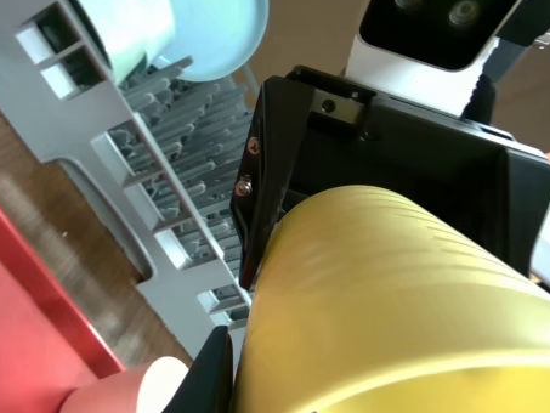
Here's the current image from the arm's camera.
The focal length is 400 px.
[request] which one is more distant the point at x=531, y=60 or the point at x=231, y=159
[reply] point at x=531, y=60
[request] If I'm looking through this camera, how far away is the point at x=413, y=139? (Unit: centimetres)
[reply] 15.3
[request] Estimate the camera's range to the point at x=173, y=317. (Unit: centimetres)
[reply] 41.8
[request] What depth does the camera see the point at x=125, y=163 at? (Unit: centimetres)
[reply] 33.0
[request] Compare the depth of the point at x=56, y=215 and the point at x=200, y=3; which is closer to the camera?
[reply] point at x=56, y=215
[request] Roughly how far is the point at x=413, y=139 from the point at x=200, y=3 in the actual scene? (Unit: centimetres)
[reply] 44.2
